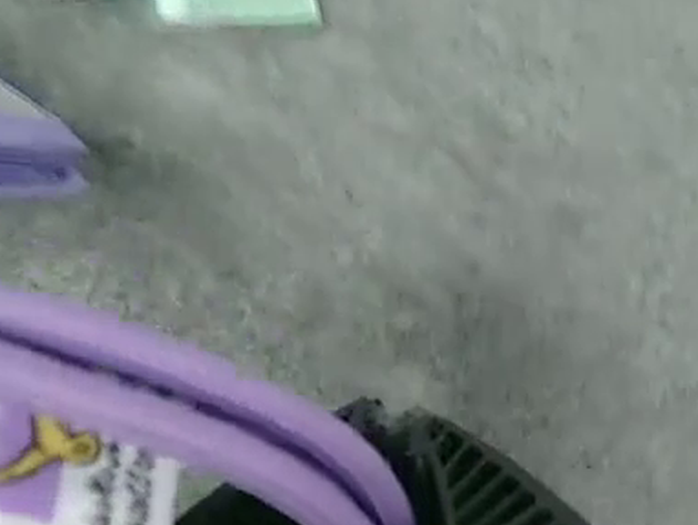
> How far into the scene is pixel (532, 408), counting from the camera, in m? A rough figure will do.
about 0.34 meters
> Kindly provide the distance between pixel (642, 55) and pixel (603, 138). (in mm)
about 54 millimeters
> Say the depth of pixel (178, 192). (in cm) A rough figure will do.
about 31 centimeters
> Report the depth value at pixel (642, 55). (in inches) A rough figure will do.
about 16 inches
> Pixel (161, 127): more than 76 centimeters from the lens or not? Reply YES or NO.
NO
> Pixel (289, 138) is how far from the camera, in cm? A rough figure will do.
about 32 centimeters
